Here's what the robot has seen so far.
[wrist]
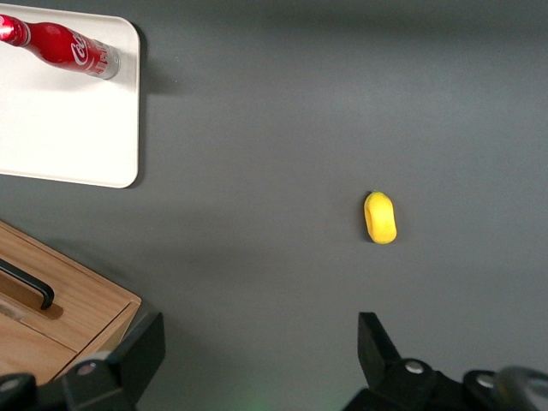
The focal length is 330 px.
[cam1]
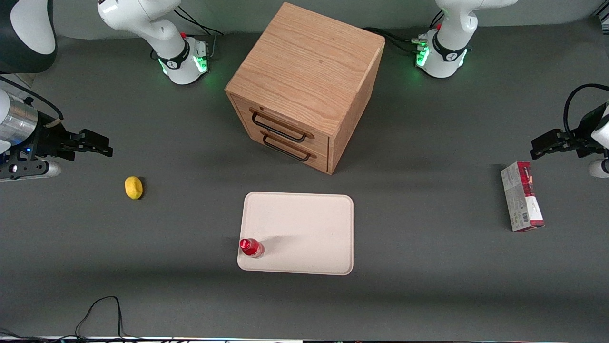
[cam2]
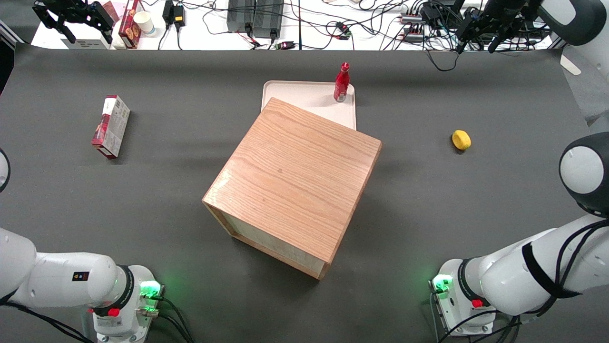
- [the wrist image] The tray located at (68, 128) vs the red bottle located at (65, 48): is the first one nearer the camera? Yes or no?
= no
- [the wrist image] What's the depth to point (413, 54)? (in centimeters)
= 50.3
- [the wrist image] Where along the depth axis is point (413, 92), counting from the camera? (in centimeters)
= 51.5
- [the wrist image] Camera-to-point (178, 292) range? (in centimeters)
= 60.9
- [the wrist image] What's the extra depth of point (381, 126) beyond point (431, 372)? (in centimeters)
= 43.8
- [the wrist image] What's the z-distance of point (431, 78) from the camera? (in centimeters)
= 50.9
